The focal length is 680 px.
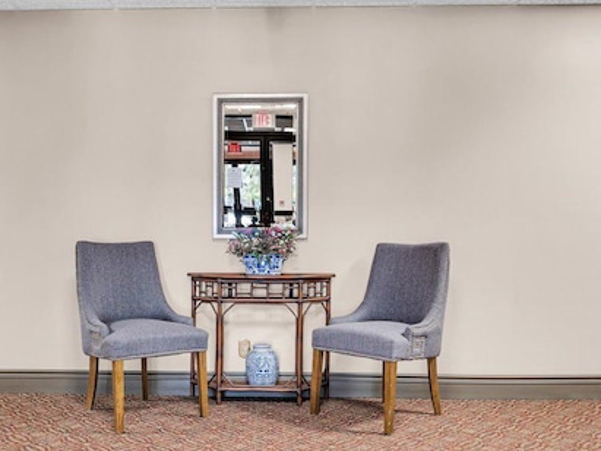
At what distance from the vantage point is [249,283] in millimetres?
3905

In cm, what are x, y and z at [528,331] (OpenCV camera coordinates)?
(134, 63, 412)

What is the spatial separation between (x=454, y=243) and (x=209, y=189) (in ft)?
4.87

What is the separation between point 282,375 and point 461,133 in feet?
5.82

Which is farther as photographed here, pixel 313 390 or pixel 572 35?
pixel 572 35

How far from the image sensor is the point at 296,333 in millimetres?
3929

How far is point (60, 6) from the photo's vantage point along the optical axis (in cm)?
398

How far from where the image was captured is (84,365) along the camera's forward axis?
157 inches

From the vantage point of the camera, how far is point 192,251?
405cm

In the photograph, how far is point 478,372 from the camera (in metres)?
4.09

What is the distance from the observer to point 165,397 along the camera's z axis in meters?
3.90

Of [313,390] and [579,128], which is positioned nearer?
[313,390]

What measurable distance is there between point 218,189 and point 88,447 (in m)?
1.72

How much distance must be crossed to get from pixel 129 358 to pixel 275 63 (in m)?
1.95

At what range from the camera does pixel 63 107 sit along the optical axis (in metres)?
4.03

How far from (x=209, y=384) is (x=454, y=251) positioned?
5.36 feet

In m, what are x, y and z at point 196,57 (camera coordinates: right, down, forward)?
(-0.62, -1.00, 4.09)

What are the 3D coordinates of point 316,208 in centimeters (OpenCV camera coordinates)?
(9, -10, 409)

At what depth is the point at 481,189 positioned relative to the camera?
4126 mm

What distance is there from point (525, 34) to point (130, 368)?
10.0 feet
